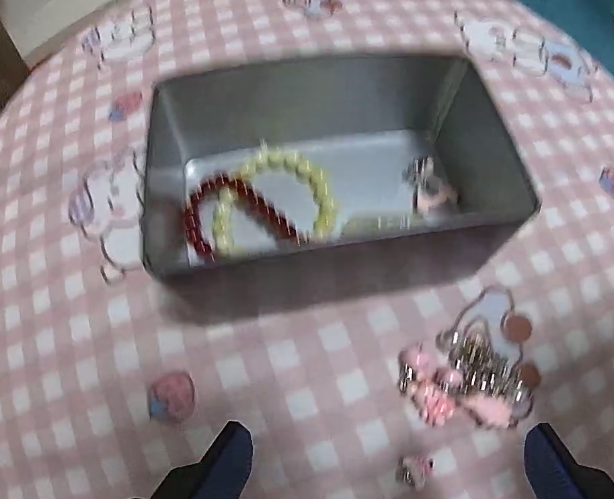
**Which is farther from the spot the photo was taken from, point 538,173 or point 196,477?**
point 538,173

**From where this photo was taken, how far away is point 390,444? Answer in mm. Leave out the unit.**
162

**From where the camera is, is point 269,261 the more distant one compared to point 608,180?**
no

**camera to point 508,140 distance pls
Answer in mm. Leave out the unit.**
150

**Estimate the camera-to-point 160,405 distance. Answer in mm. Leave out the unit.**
170

